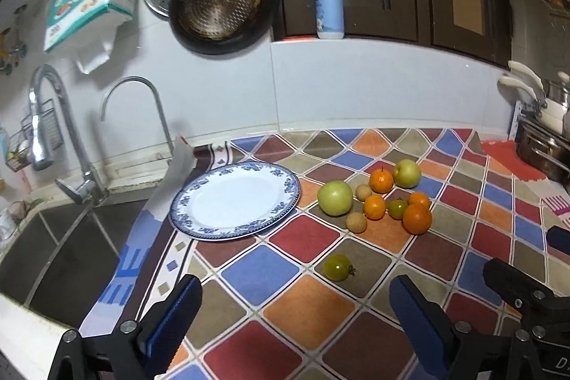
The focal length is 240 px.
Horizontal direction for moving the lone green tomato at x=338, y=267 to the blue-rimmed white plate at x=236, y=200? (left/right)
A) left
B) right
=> A
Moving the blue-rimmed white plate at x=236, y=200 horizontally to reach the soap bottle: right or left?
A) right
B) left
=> A
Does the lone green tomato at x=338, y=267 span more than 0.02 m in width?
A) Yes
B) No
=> A
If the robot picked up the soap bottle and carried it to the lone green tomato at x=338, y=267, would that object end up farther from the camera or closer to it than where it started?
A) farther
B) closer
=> B
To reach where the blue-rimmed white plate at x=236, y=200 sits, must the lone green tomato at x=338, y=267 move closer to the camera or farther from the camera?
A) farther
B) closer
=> A
